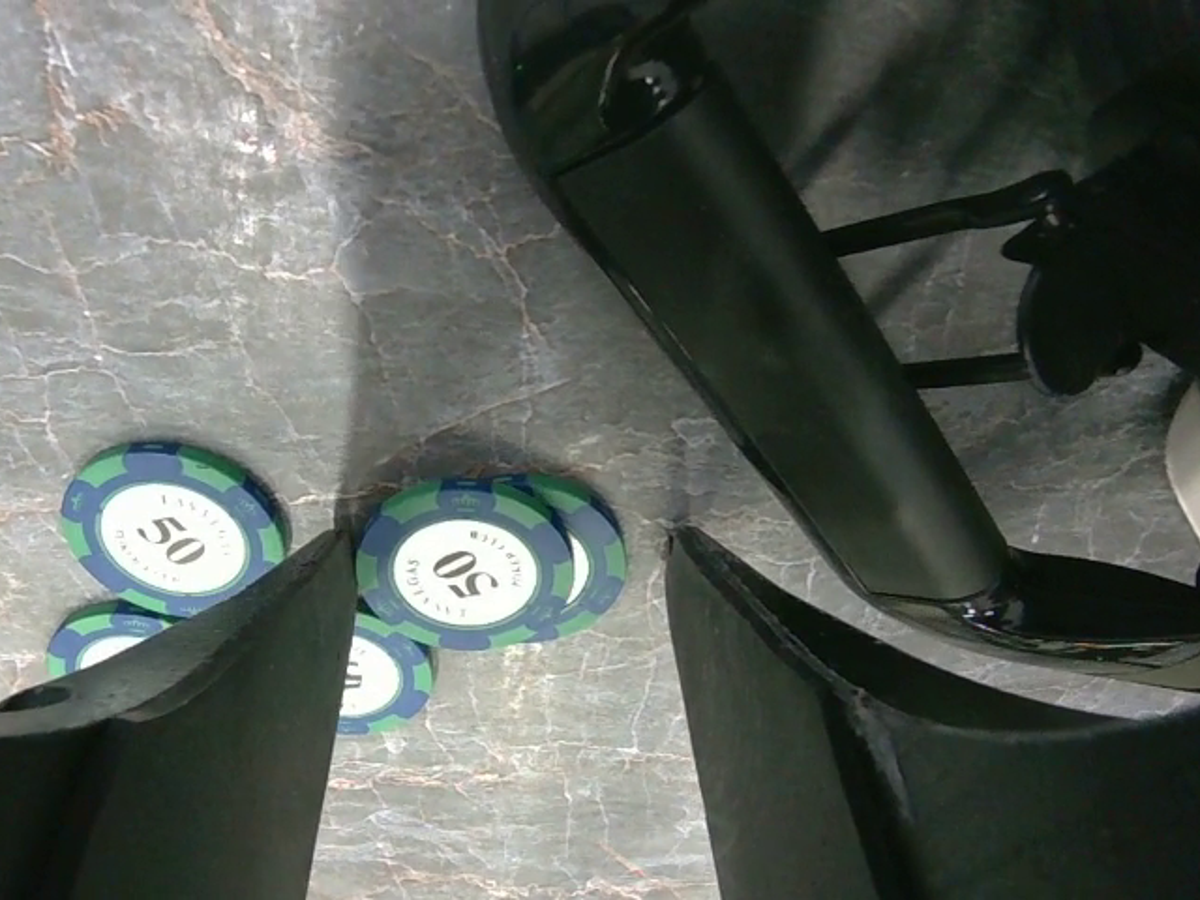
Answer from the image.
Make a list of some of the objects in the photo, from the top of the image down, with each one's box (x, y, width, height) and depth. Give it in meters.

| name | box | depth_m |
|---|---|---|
| green blue poker chip | [62, 442, 227, 175] | 0.147 |
| green blue poker chip | [497, 474, 131, 167] | 0.149 |
| green blue poker chip | [356, 478, 218, 173] | 0.148 |
| green blue poker chip | [338, 611, 99, 124] | 0.169 |

